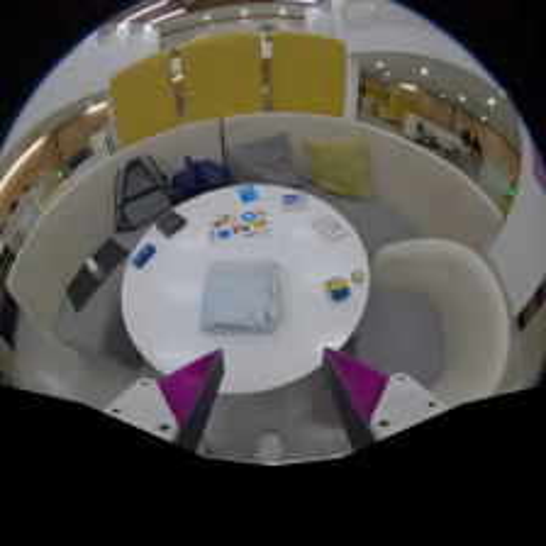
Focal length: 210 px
Tell me if the folded grey cloth towel at pixel (242, 298) would slide into a 10 inches opening without touching the sides.
Yes
Please tell me the depth of the round white worktop at pixel (171, 305) as seen from the camera.
21 inches
Give me the depth of the folded grey cloth towel at pixel (242, 298).
20 inches
